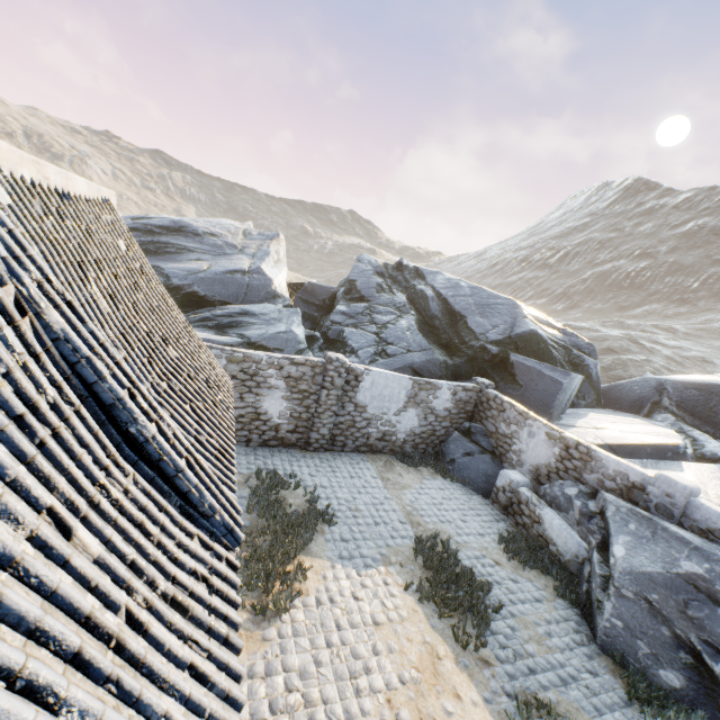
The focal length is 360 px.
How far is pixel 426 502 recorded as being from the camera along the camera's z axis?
10617 millimetres

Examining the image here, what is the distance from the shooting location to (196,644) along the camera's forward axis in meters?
2.27

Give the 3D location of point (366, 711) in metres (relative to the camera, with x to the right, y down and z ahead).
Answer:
(0.09, 4.97, 5.09)

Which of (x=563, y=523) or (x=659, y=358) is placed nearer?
(x=563, y=523)

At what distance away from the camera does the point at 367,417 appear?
480 inches

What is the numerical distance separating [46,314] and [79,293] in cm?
109

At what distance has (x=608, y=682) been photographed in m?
6.50

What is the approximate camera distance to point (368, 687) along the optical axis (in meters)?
5.39

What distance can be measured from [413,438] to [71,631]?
39.9ft

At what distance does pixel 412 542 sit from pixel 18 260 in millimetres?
8865

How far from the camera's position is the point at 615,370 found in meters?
29.9

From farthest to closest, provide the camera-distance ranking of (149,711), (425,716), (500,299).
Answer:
(500,299) > (425,716) > (149,711)

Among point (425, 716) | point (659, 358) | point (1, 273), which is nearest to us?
point (1, 273)

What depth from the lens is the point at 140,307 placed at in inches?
198

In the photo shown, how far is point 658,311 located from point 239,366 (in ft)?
246

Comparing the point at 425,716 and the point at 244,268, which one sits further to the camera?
the point at 244,268

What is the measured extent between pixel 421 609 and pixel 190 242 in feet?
69.2

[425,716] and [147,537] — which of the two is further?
[425,716]

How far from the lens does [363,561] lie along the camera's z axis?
25.4ft

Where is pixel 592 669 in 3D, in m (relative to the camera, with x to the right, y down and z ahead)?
(4.30, 5.73, 6.66)

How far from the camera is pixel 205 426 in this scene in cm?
472

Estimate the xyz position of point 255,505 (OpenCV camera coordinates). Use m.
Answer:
(-2.43, 3.40, 8.41)

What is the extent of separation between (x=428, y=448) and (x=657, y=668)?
7829mm
